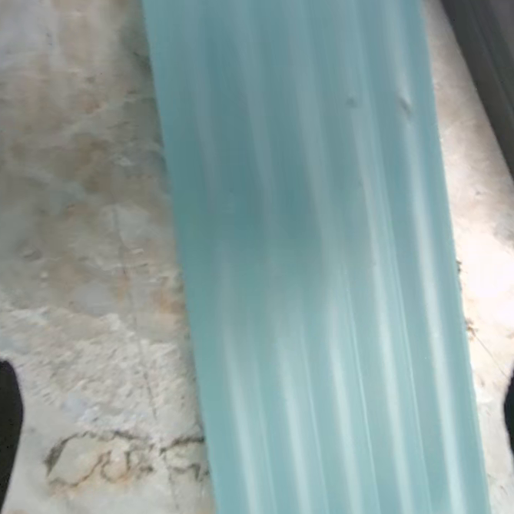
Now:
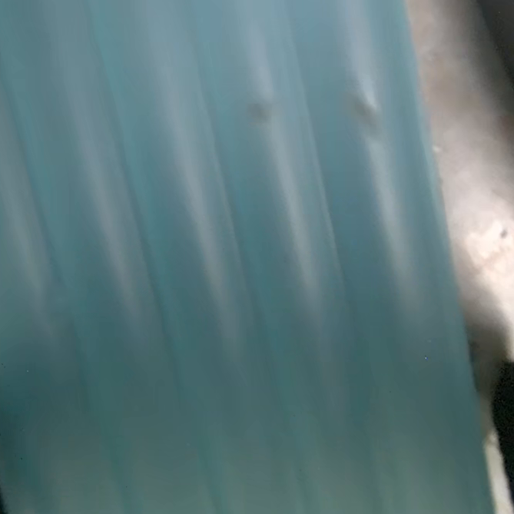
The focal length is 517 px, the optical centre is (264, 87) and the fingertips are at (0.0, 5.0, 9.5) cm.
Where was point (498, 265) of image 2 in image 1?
[474, 212]
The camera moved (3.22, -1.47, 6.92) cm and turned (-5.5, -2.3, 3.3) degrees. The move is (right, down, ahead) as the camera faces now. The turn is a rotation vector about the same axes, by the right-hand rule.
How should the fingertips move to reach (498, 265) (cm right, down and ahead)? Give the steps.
Match in image 1: (474, 212)
Lens distortion: small
Corrected for the turn = (474, 212) rotated by (5.5, 2.3, -3.3) degrees = (500, 149)
Shift in y = 149 - 265 = -116 px
Pixels from centre = 149 - 87 = 62 px
Depth = (focal length * move down - pixels from centre * move ahead) / shift = (517 * (-1.47) - 62 * 6.92) / (-116) = (-759.99 - 429.04) / (-116) = -1189.03 / (-116) = 10.3 cm
Right of the camera: about 4.7 cm
Down from the camera: about 3.3 cm
From the fingertips = (right, down, depth) - fingertips = (4.7, 3.3, 10.3) - (0.0, 5.0, 9.5) = (4.7, -1.7, 0.8) cm
Between the fingers? maybe
